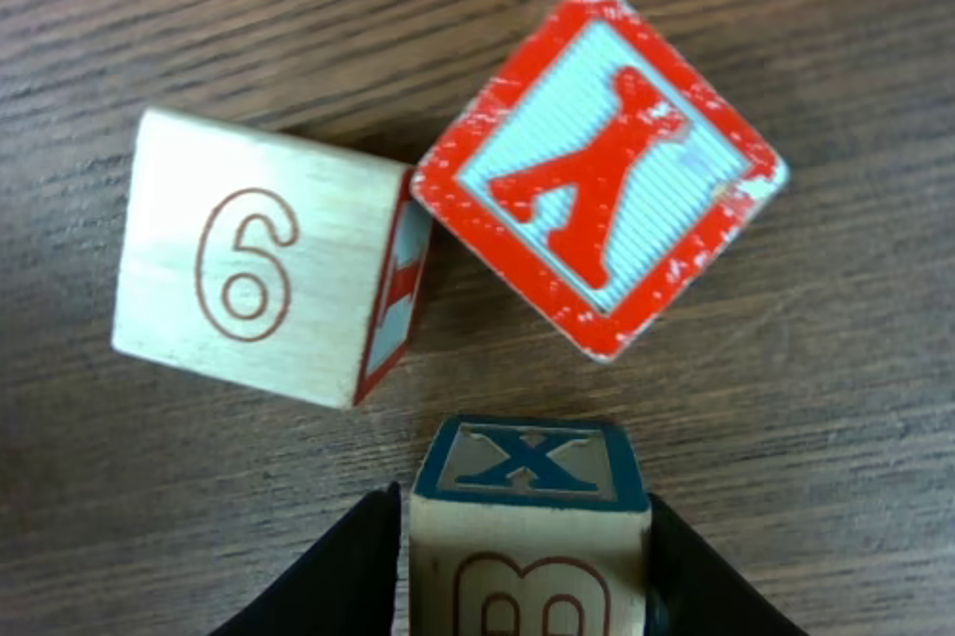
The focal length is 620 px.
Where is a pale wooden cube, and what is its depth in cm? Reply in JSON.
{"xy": [279, 228], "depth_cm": 7.0}
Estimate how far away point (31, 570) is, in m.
0.113
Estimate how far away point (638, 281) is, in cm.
6.8
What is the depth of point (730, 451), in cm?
10.2
